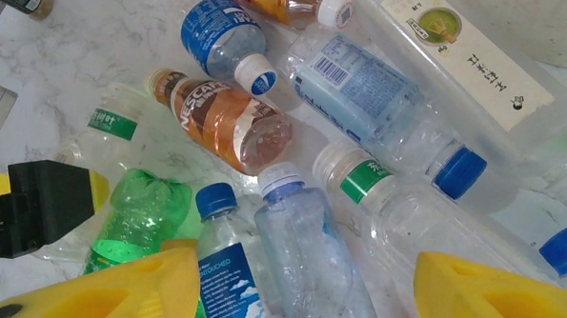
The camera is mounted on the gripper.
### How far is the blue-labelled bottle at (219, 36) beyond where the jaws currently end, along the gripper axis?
Along the tool axis, the blue-labelled bottle at (219, 36) sits beyond the tool tip by 9.3 in.

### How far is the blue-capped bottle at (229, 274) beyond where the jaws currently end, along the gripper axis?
Along the tool axis, the blue-capped bottle at (229, 274) sits beyond the tool tip by 4.5 in.

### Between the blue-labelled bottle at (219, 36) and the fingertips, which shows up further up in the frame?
In the frame, the blue-labelled bottle at (219, 36) appears further up.

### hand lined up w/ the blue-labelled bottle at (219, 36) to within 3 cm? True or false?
false

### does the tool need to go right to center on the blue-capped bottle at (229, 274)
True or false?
false

